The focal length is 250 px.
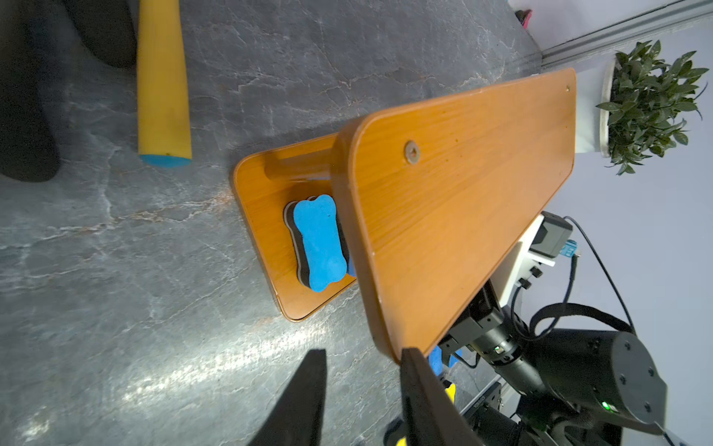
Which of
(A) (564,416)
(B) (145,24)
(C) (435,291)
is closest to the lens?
(C) (435,291)

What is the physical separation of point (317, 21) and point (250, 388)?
0.969ft

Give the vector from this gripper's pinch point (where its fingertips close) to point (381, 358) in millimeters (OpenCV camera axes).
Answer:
(26, 106, 207)

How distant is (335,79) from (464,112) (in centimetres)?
15.9

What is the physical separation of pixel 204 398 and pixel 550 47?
2.974 ft

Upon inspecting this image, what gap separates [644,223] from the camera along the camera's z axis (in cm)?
52.7

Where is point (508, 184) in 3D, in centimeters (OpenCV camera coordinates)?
(9.1, -2.0, 15.3)

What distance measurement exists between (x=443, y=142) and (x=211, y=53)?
169 mm

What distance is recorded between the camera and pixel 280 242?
0.670 feet

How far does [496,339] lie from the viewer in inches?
8.99

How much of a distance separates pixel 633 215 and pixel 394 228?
2.404ft

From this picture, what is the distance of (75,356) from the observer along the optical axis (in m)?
0.139

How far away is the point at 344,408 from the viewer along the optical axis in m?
0.271

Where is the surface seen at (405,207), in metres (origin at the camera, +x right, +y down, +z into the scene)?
(0.017, -0.004, 0.091)

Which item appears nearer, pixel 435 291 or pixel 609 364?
pixel 435 291

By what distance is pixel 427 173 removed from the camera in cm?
9.9

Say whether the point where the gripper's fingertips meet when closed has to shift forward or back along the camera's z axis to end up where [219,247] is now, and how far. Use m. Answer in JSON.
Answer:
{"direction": "forward", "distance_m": 0.087}

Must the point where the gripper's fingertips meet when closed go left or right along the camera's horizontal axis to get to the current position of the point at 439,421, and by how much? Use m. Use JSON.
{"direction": "right", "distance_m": 0.018}

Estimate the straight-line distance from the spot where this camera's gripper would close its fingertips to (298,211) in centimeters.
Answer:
11.9

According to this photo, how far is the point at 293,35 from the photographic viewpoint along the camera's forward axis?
0.675 ft

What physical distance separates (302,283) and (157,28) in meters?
0.179

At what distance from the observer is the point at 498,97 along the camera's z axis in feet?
0.444

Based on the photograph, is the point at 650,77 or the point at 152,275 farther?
the point at 650,77

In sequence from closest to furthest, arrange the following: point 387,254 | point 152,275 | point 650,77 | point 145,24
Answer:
1. point 387,254
2. point 145,24
3. point 152,275
4. point 650,77

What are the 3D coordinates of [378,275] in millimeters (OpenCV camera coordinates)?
(7, 18, 85)

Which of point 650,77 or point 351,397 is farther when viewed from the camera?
point 650,77

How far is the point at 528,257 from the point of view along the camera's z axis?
0.708 ft
